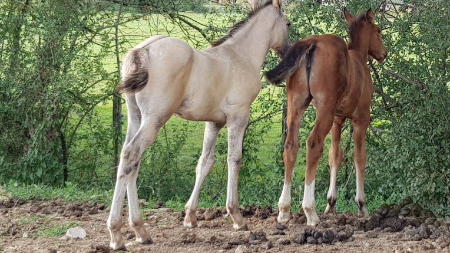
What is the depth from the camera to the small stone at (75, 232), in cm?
500.8
